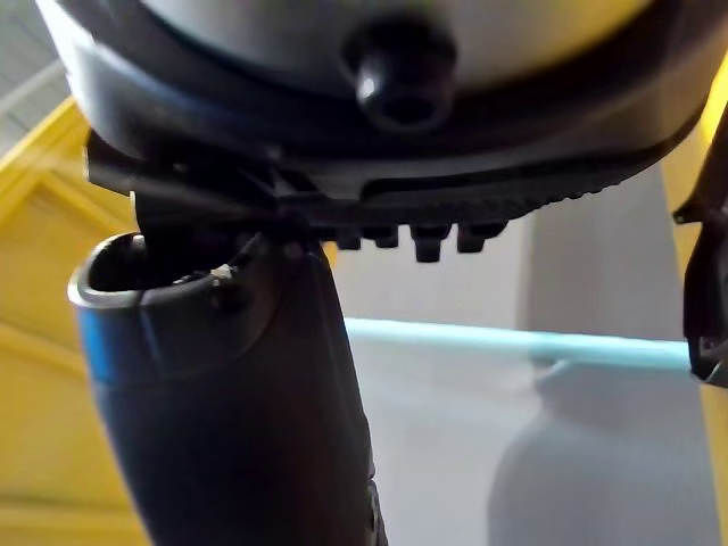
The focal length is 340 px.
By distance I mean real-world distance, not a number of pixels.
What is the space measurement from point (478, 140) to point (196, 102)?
49 millimetres

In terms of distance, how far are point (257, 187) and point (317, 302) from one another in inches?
1.04

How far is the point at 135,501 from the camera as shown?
6.6 cm

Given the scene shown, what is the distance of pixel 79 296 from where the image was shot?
0.06 m

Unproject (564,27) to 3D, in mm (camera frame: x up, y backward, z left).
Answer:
(38, -51, -29)

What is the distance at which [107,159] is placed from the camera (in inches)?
2.60

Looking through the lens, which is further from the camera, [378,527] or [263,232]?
[378,527]

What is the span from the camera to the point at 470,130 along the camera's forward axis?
0.06 meters

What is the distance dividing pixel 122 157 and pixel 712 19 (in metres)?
0.10

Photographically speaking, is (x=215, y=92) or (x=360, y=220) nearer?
(x=215, y=92)

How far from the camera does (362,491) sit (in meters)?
0.09

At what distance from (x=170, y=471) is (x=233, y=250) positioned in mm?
43

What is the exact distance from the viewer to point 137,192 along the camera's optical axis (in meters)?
0.07

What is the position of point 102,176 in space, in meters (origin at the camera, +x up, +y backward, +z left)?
(0.020, -0.066, 0.052)

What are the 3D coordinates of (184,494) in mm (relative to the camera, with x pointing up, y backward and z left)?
(-40, -64, 35)

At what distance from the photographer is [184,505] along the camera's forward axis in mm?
64

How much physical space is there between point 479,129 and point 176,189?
58mm

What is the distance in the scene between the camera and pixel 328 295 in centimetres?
7.7

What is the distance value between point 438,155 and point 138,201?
0.194 feet

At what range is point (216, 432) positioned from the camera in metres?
0.06
